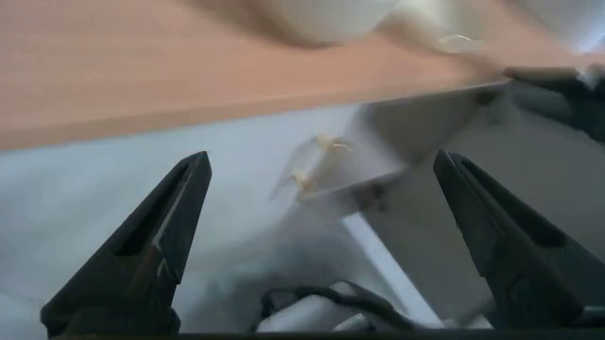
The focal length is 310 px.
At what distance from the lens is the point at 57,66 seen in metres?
0.184

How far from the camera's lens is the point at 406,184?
827 mm

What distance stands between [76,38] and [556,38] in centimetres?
67.1

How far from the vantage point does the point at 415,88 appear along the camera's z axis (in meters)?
0.302

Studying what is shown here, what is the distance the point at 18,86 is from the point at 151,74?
0.226 feet

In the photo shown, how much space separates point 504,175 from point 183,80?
61.9 centimetres

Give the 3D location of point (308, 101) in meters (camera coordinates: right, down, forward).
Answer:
(0.005, -0.059, 0.246)

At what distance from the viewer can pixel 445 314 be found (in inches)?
33.96

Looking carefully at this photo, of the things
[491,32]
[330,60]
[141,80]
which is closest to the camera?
[141,80]

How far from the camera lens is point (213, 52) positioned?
0.234 metres

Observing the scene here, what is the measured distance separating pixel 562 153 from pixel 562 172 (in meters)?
0.033

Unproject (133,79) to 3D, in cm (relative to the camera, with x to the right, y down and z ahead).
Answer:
(-10.7, -6.1, 19.5)

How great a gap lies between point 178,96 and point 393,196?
771mm

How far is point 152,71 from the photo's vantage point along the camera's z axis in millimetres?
204

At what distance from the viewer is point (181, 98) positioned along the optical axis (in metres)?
0.197

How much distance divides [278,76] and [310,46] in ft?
0.200

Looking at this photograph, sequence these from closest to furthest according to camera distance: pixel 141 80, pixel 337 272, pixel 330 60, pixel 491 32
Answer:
1. pixel 141 80
2. pixel 330 60
3. pixel 491 32
4. pixel 337 272

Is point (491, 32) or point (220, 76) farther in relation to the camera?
point (491, 32)

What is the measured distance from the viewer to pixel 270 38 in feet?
0.880

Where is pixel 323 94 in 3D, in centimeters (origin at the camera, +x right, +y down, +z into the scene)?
(1.7, -6.4, 24.7)

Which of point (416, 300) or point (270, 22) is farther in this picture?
point (416, 300)

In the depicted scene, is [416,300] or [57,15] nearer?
[57,15]

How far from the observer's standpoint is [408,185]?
2.687 feet
